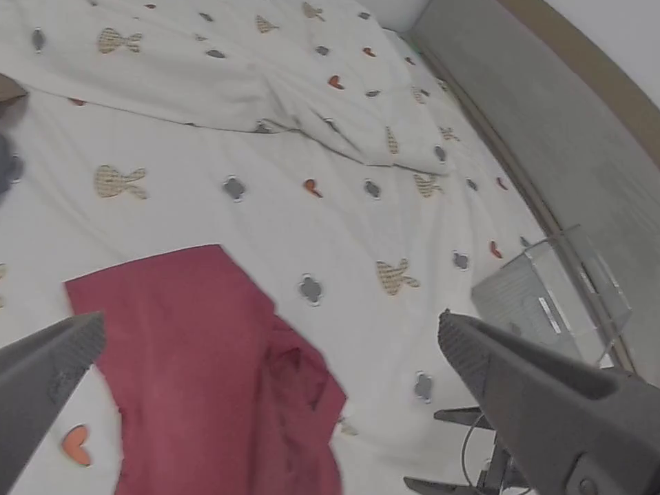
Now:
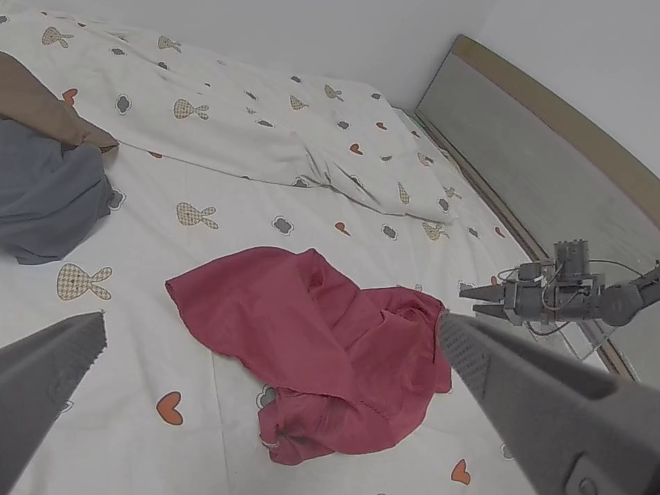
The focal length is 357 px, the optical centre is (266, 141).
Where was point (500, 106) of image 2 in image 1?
[510, 34]
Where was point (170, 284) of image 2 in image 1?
[69, 288]
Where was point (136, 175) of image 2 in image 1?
[48, 133]
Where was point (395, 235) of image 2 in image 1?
[379, 192]
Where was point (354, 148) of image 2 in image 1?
[333, 81]
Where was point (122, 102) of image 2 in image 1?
[38, 38]
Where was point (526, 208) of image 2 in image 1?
[532, 157]
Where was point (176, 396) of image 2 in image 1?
[83, 430]
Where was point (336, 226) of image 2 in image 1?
[304, 185]
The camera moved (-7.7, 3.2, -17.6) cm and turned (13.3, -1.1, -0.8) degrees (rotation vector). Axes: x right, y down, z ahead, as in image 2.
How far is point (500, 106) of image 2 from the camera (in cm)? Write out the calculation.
In image 1: (510, 34)
Lens distortion: too large to triangulate
Depth ≈ 116.2 cm
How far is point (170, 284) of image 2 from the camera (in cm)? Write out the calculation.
In image 1: (69, 288)
Lens distortion: too large to triangulate
Depth ≈ 48.2 cm
